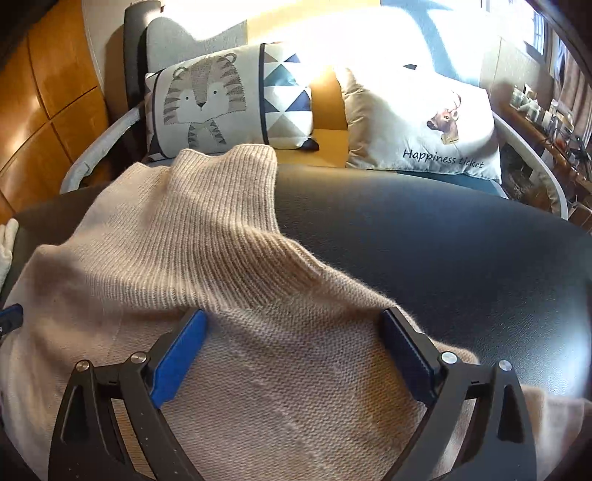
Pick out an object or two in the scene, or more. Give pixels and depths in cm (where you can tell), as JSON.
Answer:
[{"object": "beige knit sweater", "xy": [259, 370], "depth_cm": 9.7}, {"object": "white deer cushion", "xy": [426, 118], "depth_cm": 40.5}, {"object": "white cloth", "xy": [7, 244]}, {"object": "tiger-print cushion", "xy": [207, 104], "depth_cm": 46.4}, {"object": "ribbed high collar", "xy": [229, 192], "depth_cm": 16.3}]

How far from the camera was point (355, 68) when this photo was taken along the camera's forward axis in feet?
1.382

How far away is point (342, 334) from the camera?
4.17 inches

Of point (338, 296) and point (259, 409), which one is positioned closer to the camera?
point (259, 409)

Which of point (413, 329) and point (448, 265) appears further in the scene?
point (448, 265)

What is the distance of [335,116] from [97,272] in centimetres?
62.5

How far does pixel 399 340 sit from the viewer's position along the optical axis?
0.086 m

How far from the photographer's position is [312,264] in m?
0.119

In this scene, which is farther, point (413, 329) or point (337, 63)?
point (337, 63)

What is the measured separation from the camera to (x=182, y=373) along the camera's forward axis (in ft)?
0.259

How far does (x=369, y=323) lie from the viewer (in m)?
0.107

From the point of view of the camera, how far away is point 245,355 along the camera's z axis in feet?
0.336

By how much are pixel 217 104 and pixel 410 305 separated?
58.3 centimetres

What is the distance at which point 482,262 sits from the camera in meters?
0.137

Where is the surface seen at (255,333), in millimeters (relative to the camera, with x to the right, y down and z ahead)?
(-18, 42, 108)

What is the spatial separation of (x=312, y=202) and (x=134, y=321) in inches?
6.11

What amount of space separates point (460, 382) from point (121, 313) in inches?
7.06

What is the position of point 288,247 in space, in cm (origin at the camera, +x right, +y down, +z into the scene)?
(-0.2, -0.1, 12.3)
